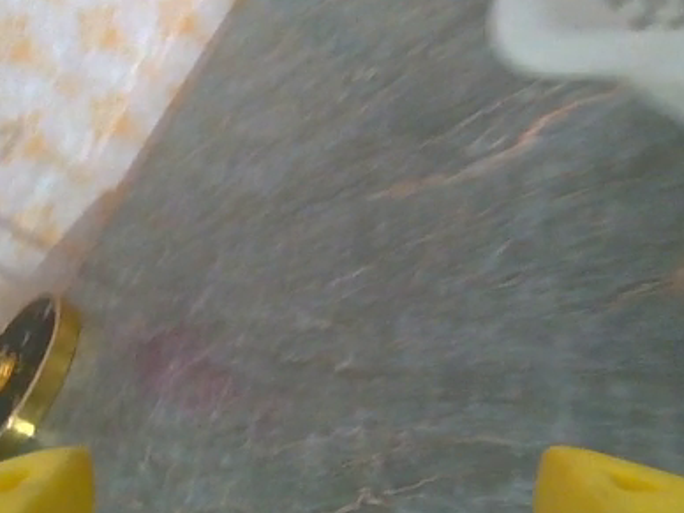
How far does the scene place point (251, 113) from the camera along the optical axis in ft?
1.843

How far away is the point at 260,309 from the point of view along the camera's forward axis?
1.335 ft

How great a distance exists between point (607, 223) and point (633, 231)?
0.012 metres

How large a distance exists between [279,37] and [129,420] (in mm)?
353

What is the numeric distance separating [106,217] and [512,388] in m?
0.503

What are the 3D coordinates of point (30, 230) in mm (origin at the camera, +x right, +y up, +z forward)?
(-320, 27, 693)

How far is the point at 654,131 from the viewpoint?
283mm

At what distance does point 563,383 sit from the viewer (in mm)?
254

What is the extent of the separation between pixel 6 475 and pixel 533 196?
0.266m

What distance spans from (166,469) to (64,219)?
411 millimetres

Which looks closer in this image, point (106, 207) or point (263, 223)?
point (263, 223)

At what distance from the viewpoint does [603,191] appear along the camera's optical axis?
0.285 m

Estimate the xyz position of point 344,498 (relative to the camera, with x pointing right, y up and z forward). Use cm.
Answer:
(0.1, -10.1, 29.4)

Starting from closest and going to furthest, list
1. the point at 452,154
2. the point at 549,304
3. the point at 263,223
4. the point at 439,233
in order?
the point at 549,304
the point at 439,233
the point at 452,154
the point at 263,223

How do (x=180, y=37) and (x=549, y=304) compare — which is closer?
(x=549, y=304)

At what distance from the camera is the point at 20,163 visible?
2.223ft

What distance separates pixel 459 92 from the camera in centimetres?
38.5

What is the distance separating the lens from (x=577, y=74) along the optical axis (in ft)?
0.593

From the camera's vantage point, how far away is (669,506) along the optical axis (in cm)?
7.6

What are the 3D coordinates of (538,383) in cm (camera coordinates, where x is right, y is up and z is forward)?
(7.3, -4.7, 26.1)

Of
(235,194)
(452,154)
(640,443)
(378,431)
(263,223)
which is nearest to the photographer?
(640,443)

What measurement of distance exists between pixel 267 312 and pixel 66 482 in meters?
0.315

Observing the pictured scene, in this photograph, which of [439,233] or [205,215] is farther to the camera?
[205,215]
